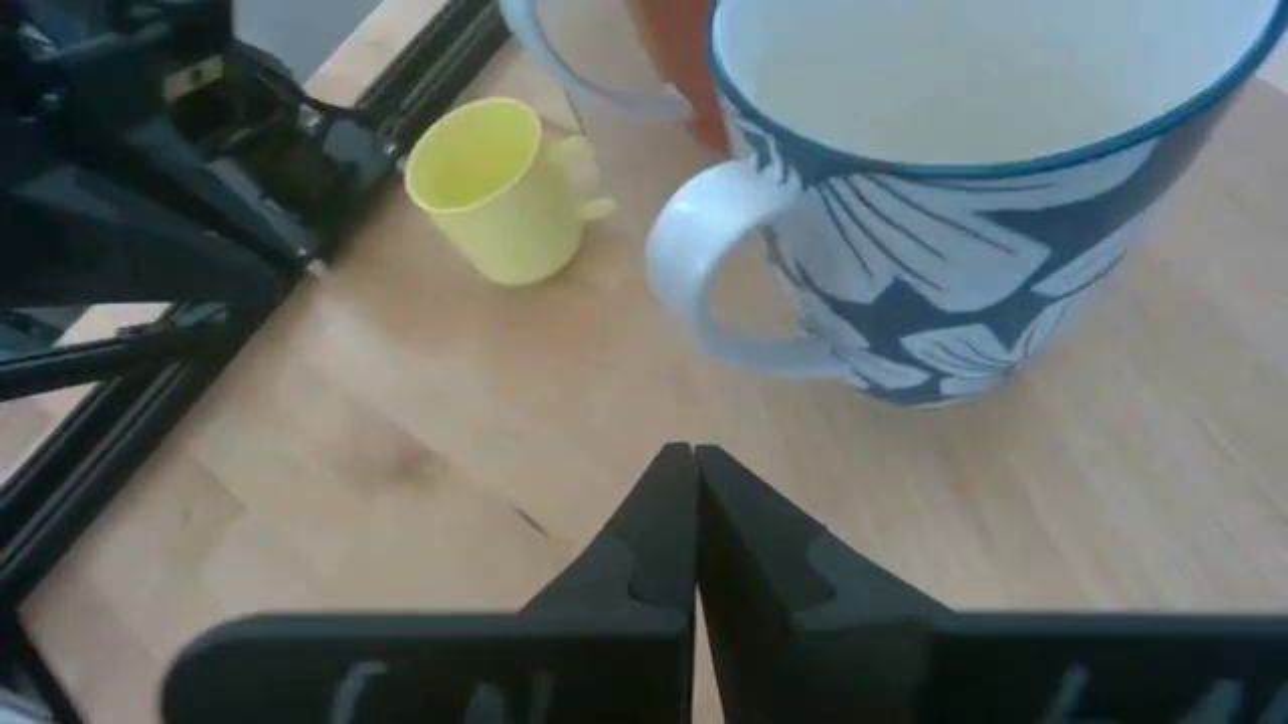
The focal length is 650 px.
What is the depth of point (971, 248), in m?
0.100
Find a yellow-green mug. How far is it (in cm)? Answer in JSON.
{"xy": [486, 173], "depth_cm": 41.3}
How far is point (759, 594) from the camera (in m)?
0.071
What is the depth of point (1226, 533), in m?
0.148
